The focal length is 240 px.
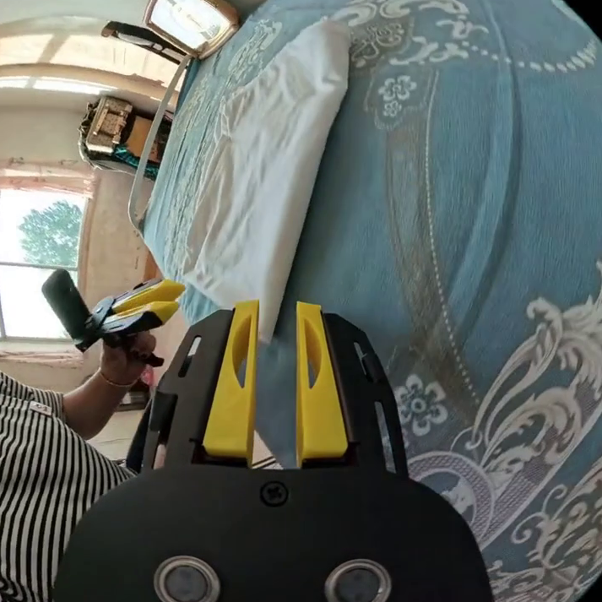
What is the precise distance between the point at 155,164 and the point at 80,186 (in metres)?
1.18

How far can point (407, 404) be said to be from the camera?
0.16 meters

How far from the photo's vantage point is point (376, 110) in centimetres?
19.5

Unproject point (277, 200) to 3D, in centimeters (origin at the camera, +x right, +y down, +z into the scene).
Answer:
(-2.5, -11.5, 25.8)

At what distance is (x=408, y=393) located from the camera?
16.3 cm

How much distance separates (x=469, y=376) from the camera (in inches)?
5.32

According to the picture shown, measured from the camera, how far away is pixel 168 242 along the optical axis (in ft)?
2.12

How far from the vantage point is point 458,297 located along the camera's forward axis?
147mm

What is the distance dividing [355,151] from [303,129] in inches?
2.91

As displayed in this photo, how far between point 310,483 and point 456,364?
144 millimetres

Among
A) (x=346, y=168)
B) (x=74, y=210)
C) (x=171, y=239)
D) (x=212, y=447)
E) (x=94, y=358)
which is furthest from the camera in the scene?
(x=94, y=358)

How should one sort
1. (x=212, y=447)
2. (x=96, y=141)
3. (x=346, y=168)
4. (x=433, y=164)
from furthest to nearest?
(x=96, y=141)
(x=346, y=168)
(x=433, y=164)
(x=212, y=447)

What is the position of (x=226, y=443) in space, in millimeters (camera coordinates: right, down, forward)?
(-20, 40, 57)

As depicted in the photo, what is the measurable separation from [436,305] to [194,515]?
17.6cm

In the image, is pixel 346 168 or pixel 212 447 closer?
pixel 212 447

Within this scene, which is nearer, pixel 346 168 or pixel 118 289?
pixel 346 168

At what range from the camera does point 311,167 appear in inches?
9.17

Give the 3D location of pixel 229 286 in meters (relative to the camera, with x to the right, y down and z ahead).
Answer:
(-0.101, -0.021, 0.323)

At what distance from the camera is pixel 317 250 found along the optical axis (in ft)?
0.78

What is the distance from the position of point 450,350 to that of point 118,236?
3.79m

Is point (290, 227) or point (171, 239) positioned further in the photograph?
point (171, 239)

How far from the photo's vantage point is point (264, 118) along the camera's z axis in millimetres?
303

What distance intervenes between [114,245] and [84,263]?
0.53 m
